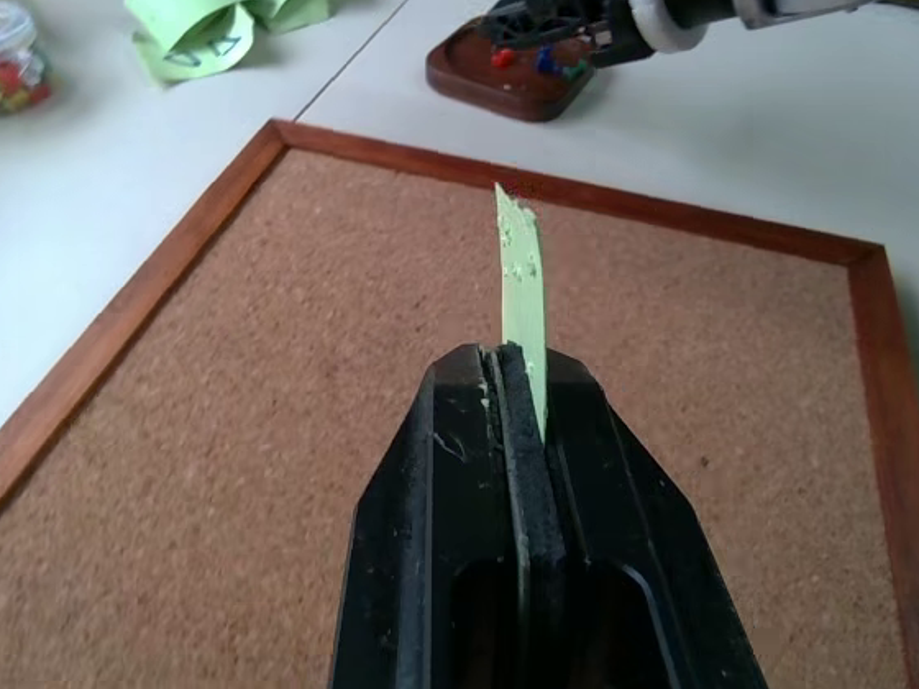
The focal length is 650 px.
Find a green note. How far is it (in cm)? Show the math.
Pixel: (217, 46)
Endpoints: (145, 64), (253, 31)
Span in the image = sqrt((253 - 145)**2 + (64 - 31)**2) = 113 px
Actual span ~ 6.5 cm
Depth = focal length * actual span / span in the image = 650 * 6.5 / 113 = 37.4 cm
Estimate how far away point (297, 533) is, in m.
0.192
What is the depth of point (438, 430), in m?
0.070
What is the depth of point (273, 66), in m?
0.378
